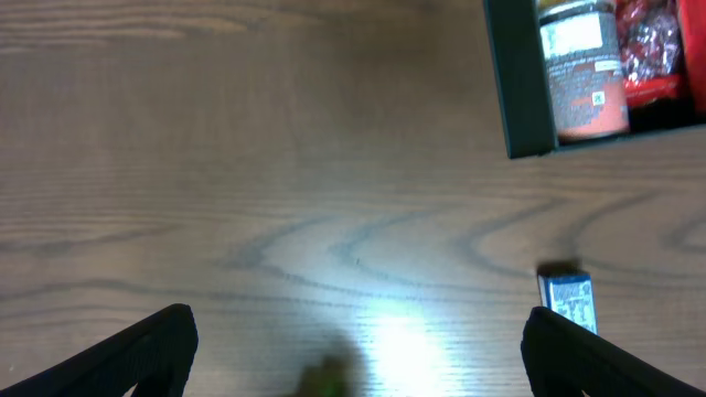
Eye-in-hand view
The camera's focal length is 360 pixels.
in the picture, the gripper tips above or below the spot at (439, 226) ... below
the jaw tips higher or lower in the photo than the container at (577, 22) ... lower
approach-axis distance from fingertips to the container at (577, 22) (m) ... 0.213
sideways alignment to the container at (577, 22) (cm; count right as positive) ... 16.0
